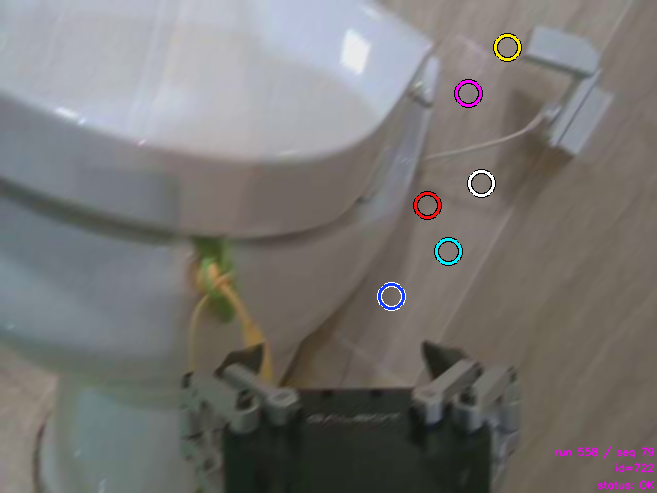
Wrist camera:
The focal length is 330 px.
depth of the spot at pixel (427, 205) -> 0.694 m
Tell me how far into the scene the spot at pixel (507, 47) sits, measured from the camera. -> 0.598 m
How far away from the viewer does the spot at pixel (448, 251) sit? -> 0.699 m
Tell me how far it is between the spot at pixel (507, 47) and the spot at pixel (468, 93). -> 0.084 m
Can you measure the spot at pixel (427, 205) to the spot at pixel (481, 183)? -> 0.109 m
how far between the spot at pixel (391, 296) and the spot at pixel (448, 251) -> 0.141 m
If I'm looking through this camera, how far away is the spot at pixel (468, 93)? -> 0.631 m
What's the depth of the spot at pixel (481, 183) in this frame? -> 0.656 m
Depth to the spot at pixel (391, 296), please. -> 0.741 m
